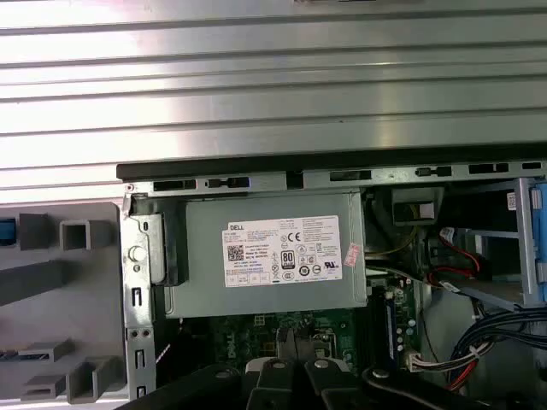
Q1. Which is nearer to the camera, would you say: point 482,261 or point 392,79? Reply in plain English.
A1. Point 482,261 sits closer.

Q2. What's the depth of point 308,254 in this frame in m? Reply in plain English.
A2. Looks like 0.222 m.

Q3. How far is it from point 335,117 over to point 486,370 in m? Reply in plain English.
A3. That's roughly 0.334 m.

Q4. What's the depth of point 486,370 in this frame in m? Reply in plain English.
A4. Point 486,370 sits about 0.378 m away.

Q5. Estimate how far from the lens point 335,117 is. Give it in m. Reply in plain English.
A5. 0.386 m, roughly.

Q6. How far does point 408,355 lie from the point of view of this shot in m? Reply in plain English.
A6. Roughly 0.340 m from the viewpoint.

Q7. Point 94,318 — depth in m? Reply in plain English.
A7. It's about 0.366 m away.

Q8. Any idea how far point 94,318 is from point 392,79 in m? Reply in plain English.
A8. Approximately 0.429 m.

